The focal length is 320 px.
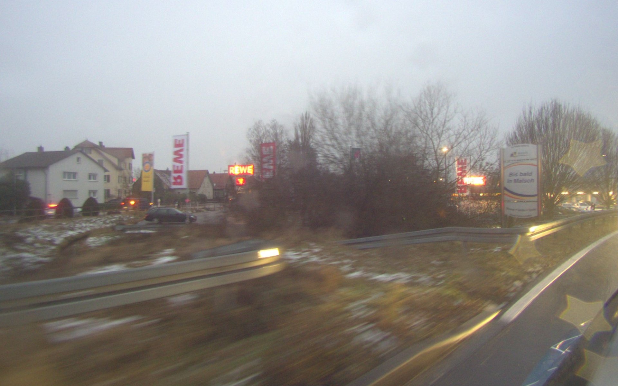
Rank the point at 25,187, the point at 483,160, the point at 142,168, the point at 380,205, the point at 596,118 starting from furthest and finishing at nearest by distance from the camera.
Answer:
the point at 25,187
the point at 142,168
the point at 596,118
the point at 483,160
the point at 380,205

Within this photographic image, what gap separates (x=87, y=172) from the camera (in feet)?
177

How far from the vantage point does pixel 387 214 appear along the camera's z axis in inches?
429

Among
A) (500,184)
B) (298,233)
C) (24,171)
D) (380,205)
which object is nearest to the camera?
(298,233)

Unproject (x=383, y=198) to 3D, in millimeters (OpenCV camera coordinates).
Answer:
(3336, 381, 13517)

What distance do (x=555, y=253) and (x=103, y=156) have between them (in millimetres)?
74937

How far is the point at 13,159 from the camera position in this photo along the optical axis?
51970 mm

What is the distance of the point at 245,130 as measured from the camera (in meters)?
14.0

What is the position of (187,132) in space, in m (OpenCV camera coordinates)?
(-9.06, -4.20, 24.58)

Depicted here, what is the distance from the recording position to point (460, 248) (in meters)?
8.52

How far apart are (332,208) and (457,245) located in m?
4.43

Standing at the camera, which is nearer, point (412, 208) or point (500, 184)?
point (412, 208)

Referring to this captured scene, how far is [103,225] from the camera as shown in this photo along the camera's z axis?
31585mm

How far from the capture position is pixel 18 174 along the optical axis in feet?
145

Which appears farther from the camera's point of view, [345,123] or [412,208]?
[345,123]

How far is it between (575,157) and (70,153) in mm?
62890

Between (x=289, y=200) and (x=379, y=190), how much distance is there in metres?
4.35

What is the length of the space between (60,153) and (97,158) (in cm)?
1389

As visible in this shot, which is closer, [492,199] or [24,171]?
[492,199]

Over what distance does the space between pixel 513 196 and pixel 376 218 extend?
4529mm

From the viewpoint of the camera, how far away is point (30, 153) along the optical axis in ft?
177

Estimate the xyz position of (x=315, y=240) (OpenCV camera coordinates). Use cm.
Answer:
(37, 166, 1068)

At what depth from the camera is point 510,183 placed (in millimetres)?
10743
